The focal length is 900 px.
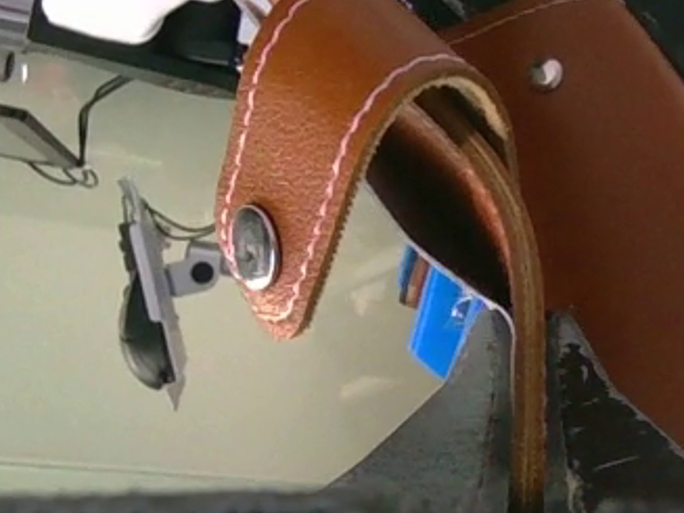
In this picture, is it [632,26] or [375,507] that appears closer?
[375,507]

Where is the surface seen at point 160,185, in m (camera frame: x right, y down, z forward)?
(-0.188, -0.078, 1.027)

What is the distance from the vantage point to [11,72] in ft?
2.946

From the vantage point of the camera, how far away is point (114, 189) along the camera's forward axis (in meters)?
1.052

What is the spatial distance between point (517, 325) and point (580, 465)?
3.6cm

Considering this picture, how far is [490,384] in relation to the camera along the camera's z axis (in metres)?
0.104

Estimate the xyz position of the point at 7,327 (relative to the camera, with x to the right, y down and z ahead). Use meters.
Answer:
(-0.457, 0.098, 1.399)

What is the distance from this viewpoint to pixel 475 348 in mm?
117

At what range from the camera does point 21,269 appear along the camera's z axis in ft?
4.383

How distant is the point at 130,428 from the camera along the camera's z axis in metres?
1.599

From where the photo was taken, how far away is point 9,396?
149.3 centimetres

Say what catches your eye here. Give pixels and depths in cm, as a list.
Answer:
- leather [670,277]: 14.1 cm

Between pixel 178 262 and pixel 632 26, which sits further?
pixel 178 262

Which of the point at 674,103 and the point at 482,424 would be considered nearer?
the point at 482,424

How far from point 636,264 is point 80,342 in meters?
1.376

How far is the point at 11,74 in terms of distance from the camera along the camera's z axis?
0.898 metres

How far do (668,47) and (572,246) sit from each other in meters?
0.049

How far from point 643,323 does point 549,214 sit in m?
0.024
